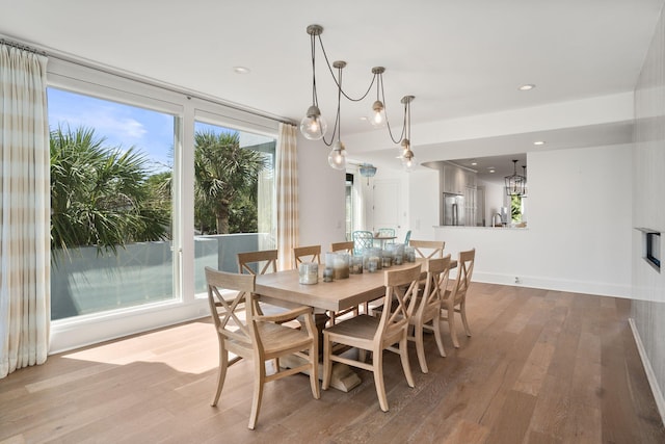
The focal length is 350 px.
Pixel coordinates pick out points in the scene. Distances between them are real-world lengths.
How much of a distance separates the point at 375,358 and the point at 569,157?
207 inches

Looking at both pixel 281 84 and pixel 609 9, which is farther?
pixel 281 84

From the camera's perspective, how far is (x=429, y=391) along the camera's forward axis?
2.46m

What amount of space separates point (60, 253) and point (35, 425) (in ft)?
5.52

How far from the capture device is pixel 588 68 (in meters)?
3.30

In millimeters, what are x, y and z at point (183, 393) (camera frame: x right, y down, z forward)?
(-1044, 1201, 2451)

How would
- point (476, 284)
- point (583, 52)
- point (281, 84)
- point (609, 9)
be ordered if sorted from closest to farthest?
point (609, 9), point (583, 52), point (281, 84), point (476, 284)

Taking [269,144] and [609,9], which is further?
[269,144]

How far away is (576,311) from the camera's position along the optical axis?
445cm

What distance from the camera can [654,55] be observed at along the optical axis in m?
2.62

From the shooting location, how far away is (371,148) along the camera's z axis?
584 centimetres

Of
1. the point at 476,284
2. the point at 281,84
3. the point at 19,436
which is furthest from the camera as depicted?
the point at 476,284

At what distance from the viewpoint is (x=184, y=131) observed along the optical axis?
410 cm

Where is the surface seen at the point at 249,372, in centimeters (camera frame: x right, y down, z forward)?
(-66, 121, 281)

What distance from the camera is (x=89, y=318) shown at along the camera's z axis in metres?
3.43

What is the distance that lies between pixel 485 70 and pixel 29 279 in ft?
14.6

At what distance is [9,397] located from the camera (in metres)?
2.39

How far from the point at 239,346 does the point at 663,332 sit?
271 centimetres

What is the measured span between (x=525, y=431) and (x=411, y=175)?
21.3 ft

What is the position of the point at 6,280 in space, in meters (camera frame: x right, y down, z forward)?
(-2.56, 0.46, 2.75)

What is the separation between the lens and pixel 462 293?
3551 mm

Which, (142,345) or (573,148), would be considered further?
(573,148)

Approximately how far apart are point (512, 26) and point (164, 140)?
3.59 metres
